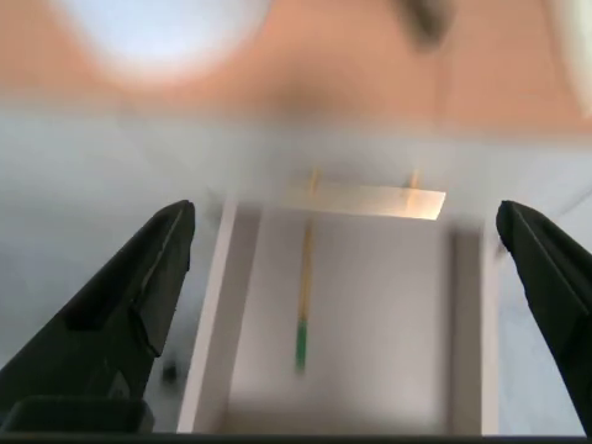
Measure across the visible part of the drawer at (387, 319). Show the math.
Real size ≈ 34.6 cm
Endpoints: (201, 316), (494, 322)
Size in the image = sqrt((494 - 201)^2 + (322 - 316)^2) = 293 px
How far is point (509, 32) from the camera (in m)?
0.27
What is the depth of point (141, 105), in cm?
27.5
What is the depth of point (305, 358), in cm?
60.0
